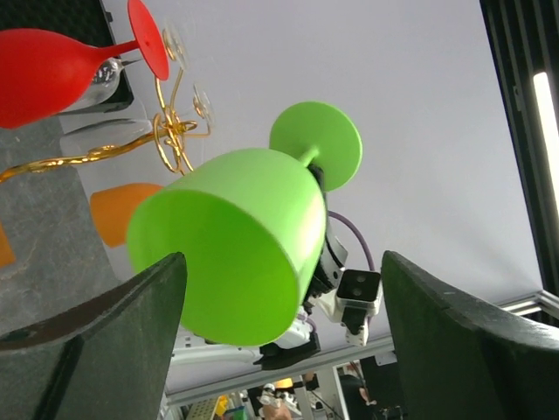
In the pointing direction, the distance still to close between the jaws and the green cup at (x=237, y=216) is 1.0 centimeters.
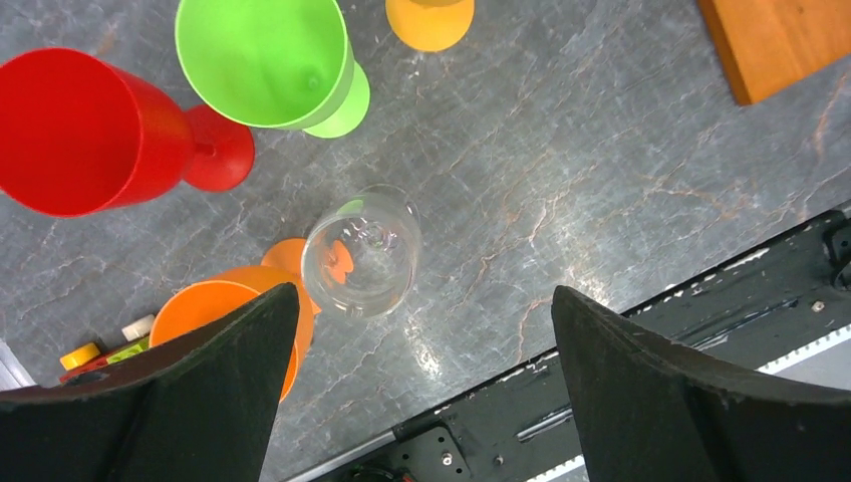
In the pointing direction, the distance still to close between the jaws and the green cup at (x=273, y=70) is 20.3 centimeters.
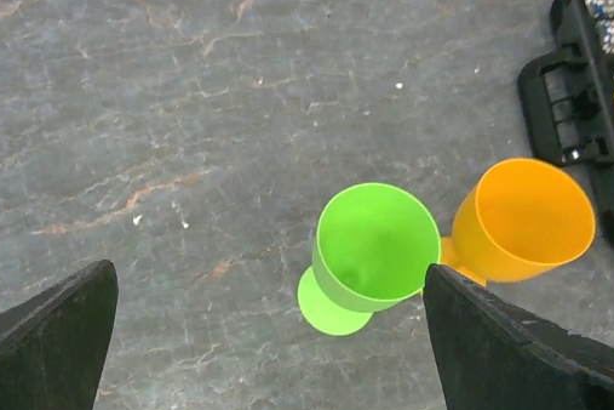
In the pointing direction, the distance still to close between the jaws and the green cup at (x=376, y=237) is 16.8 centimeters.
